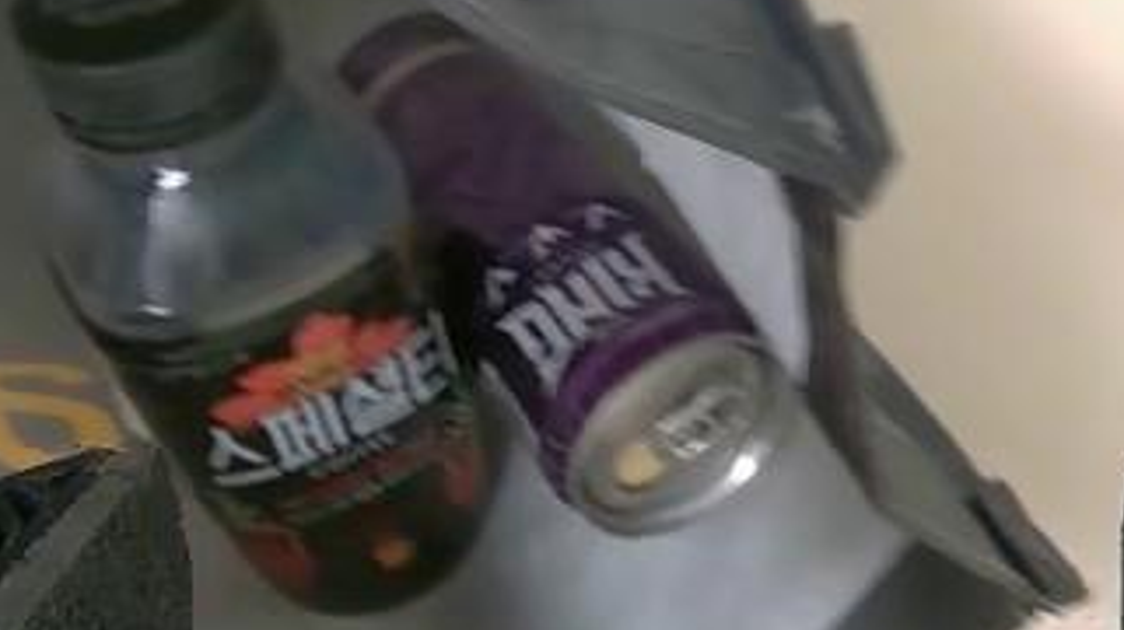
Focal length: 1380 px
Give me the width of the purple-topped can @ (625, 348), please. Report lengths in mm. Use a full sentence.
The purple-topped can @ (625, 348) has a width of 44 millimetres.
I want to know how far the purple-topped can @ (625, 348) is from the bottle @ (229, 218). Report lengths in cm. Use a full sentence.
Going straight from the purple-topped can @ (625, 348) to the bottle @ (229, 218) covers 7.8 centimetres.
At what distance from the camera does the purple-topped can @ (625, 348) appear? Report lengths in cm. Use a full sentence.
From the viewpoint of this photo, the purple-topped can @ (625, 348) is 27.8 centimetres away.
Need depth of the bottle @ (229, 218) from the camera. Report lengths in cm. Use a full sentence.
The bottle @ (229, 218) sits 25.0 centimetres from the camera.
